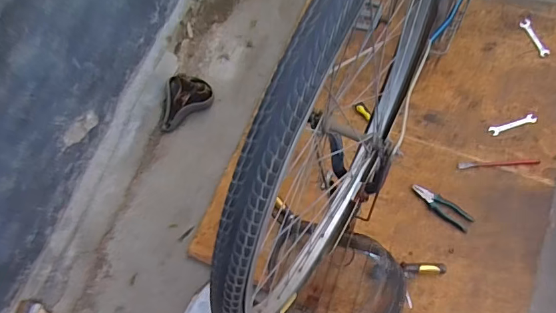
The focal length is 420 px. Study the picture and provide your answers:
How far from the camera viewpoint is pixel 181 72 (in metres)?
1.558

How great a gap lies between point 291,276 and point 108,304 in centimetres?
88.4

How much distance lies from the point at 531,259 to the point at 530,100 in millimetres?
506

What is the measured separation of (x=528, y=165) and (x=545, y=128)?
0.461ft

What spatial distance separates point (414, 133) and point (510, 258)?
456 millimetres

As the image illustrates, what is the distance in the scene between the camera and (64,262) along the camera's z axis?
1.300m

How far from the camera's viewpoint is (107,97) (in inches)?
55.99

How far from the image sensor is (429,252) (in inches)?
47.57

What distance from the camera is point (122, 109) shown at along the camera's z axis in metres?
1.479

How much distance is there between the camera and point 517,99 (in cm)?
133.4

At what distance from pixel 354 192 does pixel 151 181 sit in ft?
2.933

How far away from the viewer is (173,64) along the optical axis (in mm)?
1548

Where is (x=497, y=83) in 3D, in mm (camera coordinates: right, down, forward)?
(719, -239, 1362)

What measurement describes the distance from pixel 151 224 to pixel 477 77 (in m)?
1.182

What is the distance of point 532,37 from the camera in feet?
4.600

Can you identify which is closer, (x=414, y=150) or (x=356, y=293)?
(x=356, y=293)

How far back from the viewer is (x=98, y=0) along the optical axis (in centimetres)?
127.9

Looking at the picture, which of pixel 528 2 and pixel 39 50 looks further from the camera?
pixel 528 2

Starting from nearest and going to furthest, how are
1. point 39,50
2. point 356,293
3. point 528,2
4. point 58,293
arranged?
point 356,293, point 39,50, point 58,293, point 528,2

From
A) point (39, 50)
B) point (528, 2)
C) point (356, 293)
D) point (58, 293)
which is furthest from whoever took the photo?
point (528, 2)

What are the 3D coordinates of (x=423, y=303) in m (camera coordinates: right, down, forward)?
(0.403, 0.405, 1.147)

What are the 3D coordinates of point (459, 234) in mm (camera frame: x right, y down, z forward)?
(528, 225, 1206)
